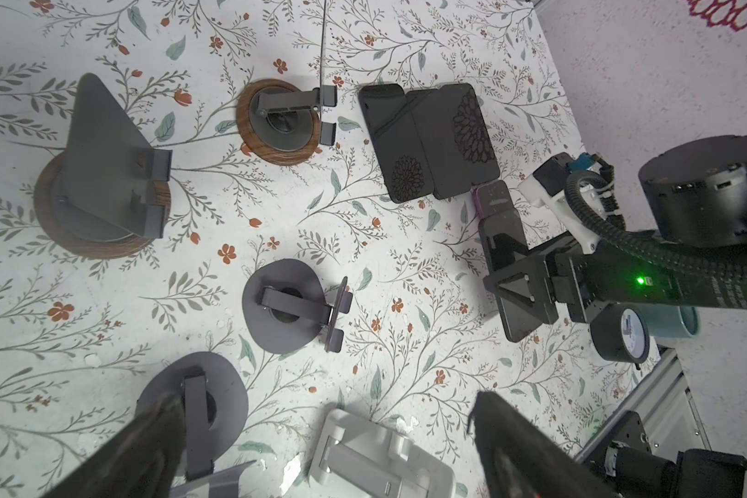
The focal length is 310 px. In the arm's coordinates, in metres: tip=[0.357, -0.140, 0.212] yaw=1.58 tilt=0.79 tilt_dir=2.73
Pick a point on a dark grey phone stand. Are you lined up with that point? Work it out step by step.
Dark grey phone stand: pixel (287, 312)
Going straight down, the gripper lands at: (239, 349)
Gap right in the picture ≈ 0.039 m
Gap up in the picture ≈ 0.031 m
Picture right, in the arm's axes = (cos(yaw), sin(yaw)) = (cos(1.58), sin(1.58)) = (-0.009, 1.000)
Picture up, in the arm's axes = (-sin(yaw), cos(yaw)) = (-1.000, -0.009)
Move = gap right × picture right + gap up × picture up = 0.039 × (-0.009, 1.000) + 0.031 × (-1.000, -0.009) = (-0.031, 0.039) m
Goal = tip + move = (0.357, -0.140) + (-0.031, 0.039) = (0.326, -0.101) m
Length of the move = √((-0.031)² + 0.039²) = 0.050 m
Lined up (within 0.02 m)? 0.050 ≥ 0.02, so no
